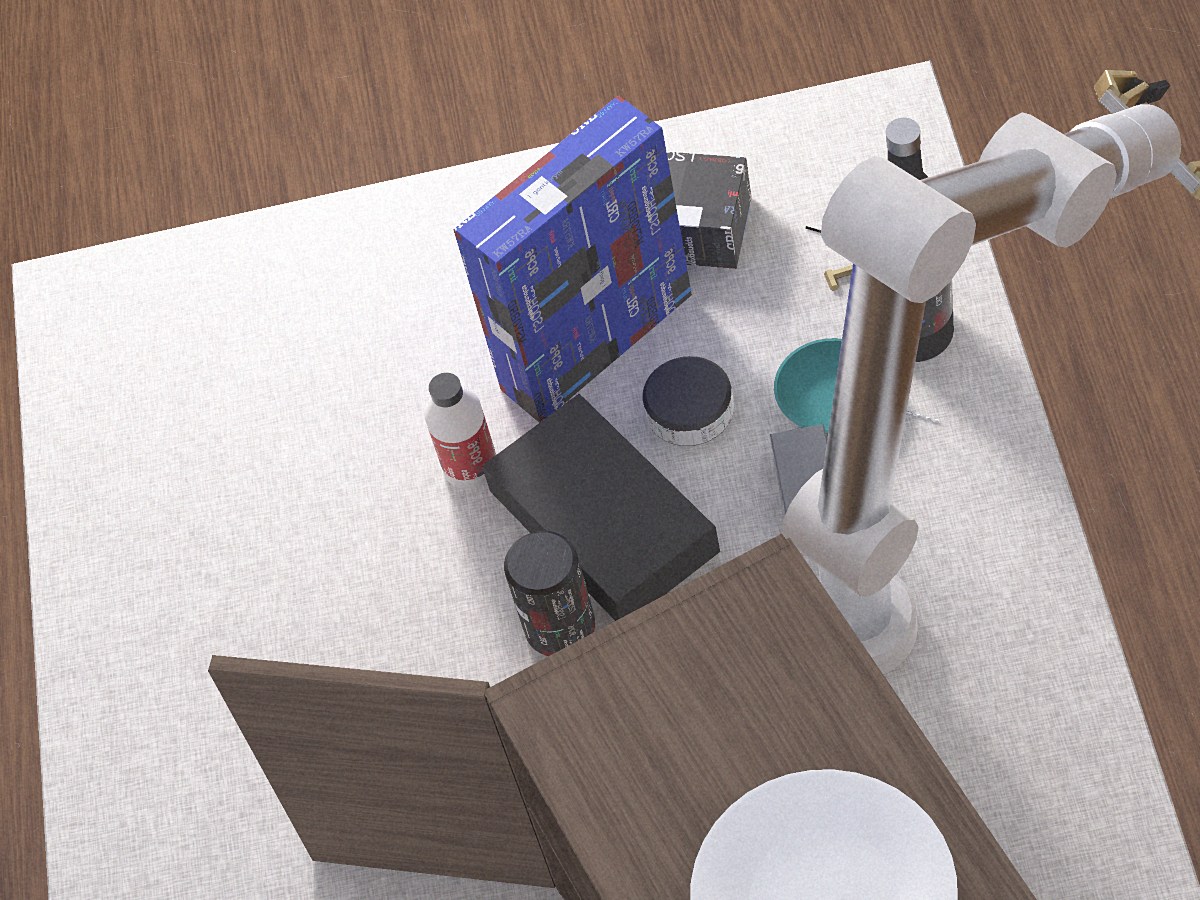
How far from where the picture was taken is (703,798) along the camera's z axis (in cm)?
189.5

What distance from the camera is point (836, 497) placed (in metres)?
2.15

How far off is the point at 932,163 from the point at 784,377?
0.30 m

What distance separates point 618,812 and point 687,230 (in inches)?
32.22

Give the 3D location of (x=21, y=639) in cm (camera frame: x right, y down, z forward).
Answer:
(-77.8, 25.5, 352.4)

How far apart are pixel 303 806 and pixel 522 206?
565mm

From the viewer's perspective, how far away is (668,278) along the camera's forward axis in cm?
253.6

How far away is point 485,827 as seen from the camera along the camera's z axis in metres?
2.17

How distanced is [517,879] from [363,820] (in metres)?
0.15

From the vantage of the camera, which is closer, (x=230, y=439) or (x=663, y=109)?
(x=230, y=439)

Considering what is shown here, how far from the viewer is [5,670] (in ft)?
11.49

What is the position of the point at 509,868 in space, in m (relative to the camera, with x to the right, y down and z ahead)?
(-0.077, 0.358, 2.242)

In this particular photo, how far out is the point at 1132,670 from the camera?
328.1 cm

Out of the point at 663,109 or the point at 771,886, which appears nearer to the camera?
the point at 771,886

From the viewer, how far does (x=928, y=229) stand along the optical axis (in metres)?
1.91

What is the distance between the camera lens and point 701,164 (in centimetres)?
259.2

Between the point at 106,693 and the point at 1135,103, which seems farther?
the point at 106,693
